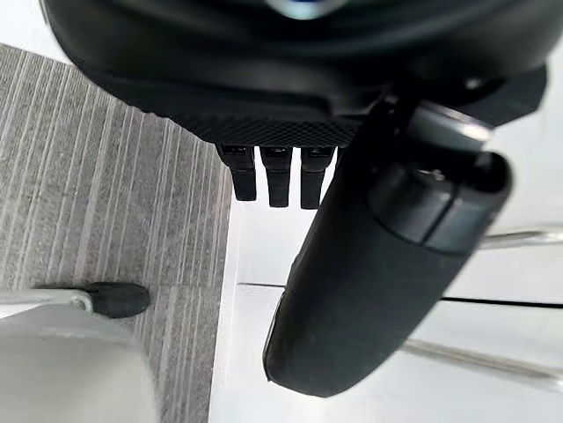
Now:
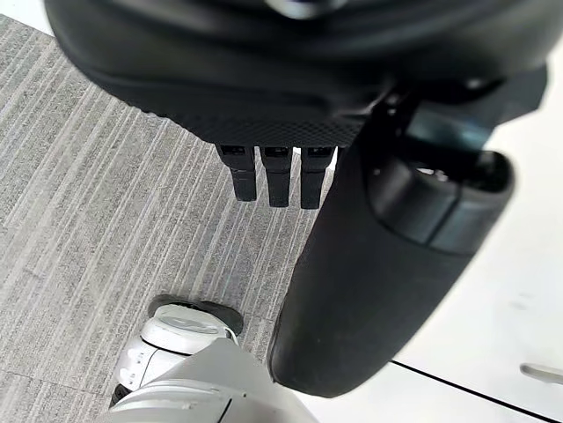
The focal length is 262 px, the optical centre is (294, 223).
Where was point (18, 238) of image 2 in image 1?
out of view
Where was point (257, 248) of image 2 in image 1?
[148, 213]
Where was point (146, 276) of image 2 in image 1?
[9, 269]
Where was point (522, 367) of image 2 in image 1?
hidden
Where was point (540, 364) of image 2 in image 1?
hidden
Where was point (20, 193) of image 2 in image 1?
out of view
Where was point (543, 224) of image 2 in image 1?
hidden
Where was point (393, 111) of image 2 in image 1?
on the gripper
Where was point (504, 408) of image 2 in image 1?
hidden
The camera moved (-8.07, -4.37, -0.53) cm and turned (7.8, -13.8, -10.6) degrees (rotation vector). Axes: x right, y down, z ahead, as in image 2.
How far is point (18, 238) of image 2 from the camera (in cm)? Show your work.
In image 1: out of view, so can't triangulate
Depth: about 49.6 cm
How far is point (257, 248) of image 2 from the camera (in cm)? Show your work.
In image 1: (148, 213)
Lens distortion: small
With the camera's turn undone = (148, 213) rotated by (-7.8, 13.8, 10.6) degrees = (223, 229)
Disparity in x = 223 - 257 = -34 px
Pixels from centre = 223 - 294 = -71 px
Depth = (focal length * move right - pixels from centre * move ahead) / disparity = (262 * (-8.07) - (-71) * (-0.53)) / (-34) = (-2114.34 - 37.63) / (-34) = -2151.97 / (-34) = 63.3 cm
